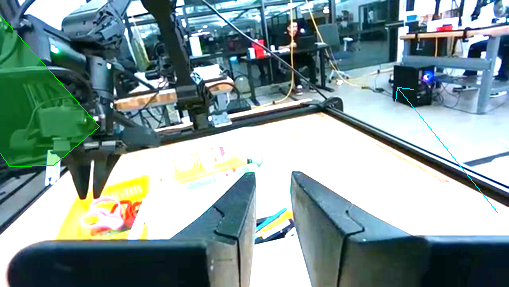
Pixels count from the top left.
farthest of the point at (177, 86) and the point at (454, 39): the point at (454, 39)
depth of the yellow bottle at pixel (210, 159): 16.0 inches
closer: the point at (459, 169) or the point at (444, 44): the point at (459, 169)
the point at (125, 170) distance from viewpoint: 23.8 inches
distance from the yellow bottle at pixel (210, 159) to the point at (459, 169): 14.7 inches
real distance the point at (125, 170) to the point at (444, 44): 135.9 inches
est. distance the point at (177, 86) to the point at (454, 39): 126.6 inches
